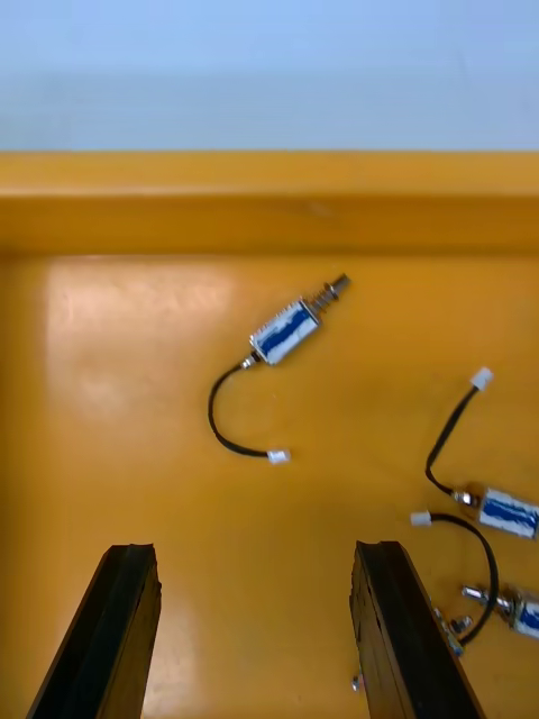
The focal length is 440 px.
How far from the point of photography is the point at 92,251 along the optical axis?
20.2 centimetres

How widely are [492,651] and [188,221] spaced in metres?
0.239

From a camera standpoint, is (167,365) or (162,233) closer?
(162,233)

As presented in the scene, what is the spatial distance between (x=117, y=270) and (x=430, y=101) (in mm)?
172

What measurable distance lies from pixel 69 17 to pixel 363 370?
0.222 m

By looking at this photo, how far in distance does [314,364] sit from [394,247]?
64mm

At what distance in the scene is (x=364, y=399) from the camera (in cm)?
20.7

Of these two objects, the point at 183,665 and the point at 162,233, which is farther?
the point at 183,665

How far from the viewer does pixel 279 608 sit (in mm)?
205

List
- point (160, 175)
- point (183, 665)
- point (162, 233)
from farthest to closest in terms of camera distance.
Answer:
point (183, 665) > point (162, 233) > point (160, 175)

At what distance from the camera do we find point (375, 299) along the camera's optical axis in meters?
0.208

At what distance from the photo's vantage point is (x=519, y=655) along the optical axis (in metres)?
0.207

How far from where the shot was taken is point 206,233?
17.9cm

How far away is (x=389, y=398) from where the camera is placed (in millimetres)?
207

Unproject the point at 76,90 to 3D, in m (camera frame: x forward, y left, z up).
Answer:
(0.212, 0.088, 0.125)

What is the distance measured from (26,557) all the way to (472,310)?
0.240 metres

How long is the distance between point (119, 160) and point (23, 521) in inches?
6.64

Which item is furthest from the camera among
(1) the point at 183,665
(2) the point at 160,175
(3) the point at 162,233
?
(1) the point at 183,665

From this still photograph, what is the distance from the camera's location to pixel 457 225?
173 mm

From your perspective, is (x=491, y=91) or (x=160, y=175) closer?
(x=160, y=175)

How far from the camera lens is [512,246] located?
7.83 inches

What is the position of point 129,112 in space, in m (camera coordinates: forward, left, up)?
(0.212, 0.062, 0.114)

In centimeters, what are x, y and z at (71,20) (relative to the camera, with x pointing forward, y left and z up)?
(21.3, 9.1, 16.0)
